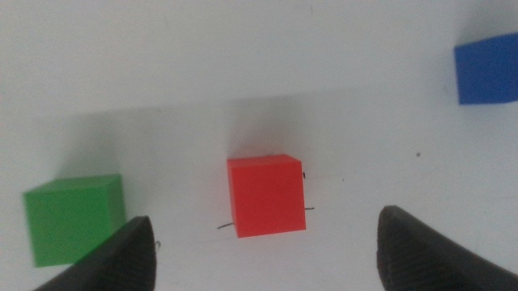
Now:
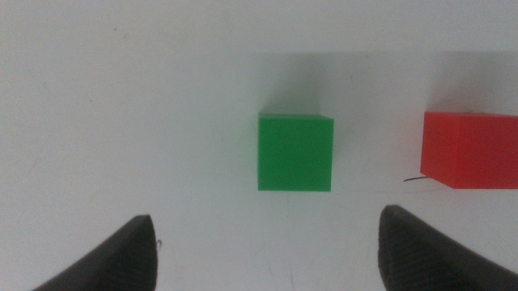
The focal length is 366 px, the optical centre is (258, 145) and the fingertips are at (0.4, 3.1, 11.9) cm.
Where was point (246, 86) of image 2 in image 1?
[36, 153]
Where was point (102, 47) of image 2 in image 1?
out of view
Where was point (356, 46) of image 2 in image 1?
[146, 101]
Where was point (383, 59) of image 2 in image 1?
[176, 111]
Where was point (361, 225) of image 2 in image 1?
[181, 279]
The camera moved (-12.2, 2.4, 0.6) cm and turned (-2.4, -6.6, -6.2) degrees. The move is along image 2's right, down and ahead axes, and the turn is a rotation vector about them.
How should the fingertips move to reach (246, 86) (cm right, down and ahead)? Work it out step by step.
In image 1: (36, 153)
Lens distortion: small
Without the rotation = (36, 153) rotated by (2.4, 6.6, 6.2) degrees = (91, 117)
Parallax in x = 91 - 246 = -155 px
Pixels from centre = 91 - 258 = -167 px
Depth = (focal length · move right - pixels from centre · move ahead) / parallax = (366 · (-12.2) - (-167) · 0.6) / (-155) = (-4465.2 - (-100.2)) / (-155) = -4365 / (-155) = 28.2 cm
Right of the camera = (x - centre x) · depth / focal length = (246 - 258) · 28.2 / 366 = -0.9 cm
Down from the camera = (y - centre y) · depth / focal length = (86 - 145) · 28.2 / 366 = -4.5 cm
From the fingertips = (right, down, depth) - fingertips = (-0.9, -4.5, 28.2) - (0.4, 3.1, 11.9) = (-1.3, -7.6, 16.3) cm
Would the fingertips close on that exact spot? no
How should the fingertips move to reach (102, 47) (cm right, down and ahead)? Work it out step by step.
In image 1: out of view, so can't triangulate
Depth ≈ 27.4 cm
Right of the camera = (x - centre x) · depth / focal length = (102 - 258) · 27.4 / 366 = -11.7 cm
Down from the camera = (y - centre y) · depth / focal length = (47 - 145) · 27.4 / 366 = -7.3 cm
From the fingertips = (right, down, depth) - fingertips = (-11.7, -7.3, 27.4) - (0.4, 3.1, 11.9) = (-12.1, -10.4, 15.5) cm
Would the fingertips close on that exact spot? no
